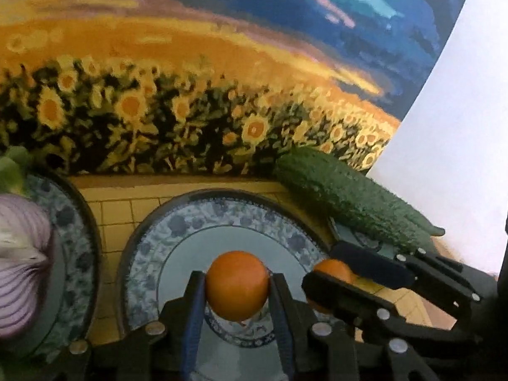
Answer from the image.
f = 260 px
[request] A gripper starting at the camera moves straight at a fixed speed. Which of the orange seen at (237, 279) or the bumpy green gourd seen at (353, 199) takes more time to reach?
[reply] the bumpy green gourd
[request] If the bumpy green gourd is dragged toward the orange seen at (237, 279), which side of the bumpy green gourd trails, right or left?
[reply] right
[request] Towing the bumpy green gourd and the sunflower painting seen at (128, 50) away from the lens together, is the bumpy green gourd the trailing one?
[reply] no
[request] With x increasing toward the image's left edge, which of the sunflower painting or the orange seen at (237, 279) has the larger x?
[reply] the sunflower painting
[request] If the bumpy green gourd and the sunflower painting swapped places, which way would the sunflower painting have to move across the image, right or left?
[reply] right
